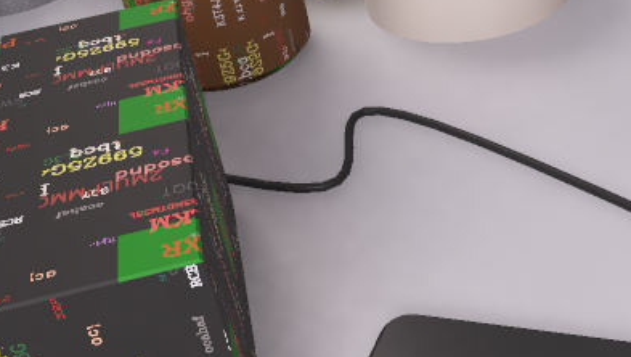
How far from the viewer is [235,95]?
1.725 feet

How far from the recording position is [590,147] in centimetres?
43.6

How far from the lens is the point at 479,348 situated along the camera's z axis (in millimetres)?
343

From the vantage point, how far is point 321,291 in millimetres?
393

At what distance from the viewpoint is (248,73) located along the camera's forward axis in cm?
52.3
